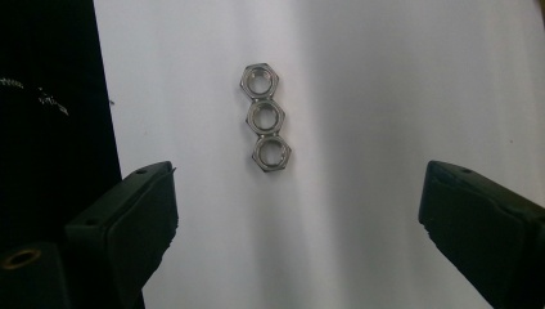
[INFO] depth reading for the surface at (225, 75): 17 cm
[INFO] Euclidean the surface at (84, 119)–the surface at (440, 93): 26 cm
[INFO] depth of the surface at (341, 58): 17 cm
[INFO] additional distance the surface at (84, 119) beyond the surface at (276, 79): 6 cm
[INFO] lens-to-surface at (440, 93) distance: 17 cm
